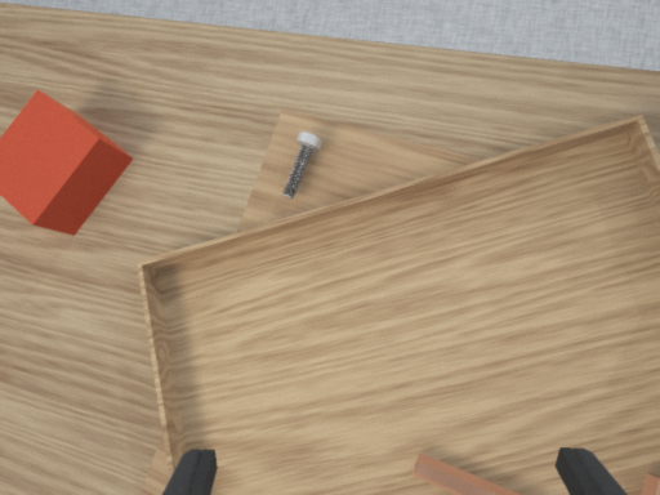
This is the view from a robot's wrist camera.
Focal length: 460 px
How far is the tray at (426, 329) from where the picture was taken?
7.3 inches.

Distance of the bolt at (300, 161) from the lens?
8.0 inches.

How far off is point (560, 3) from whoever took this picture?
41.1 inches.

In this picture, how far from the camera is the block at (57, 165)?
8.2 inches.

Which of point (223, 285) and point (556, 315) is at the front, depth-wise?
Point (556, 315).

